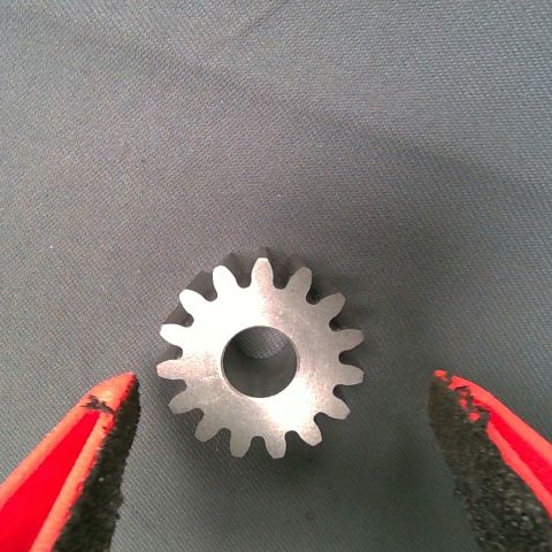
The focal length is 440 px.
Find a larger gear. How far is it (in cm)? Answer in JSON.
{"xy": [259, 305], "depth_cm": 9.5}
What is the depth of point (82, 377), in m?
0.12
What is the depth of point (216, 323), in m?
0.10
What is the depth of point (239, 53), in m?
0.11
